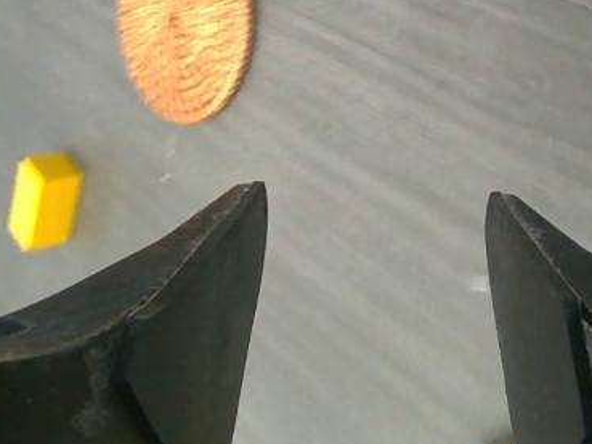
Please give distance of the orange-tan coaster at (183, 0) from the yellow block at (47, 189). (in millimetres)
153
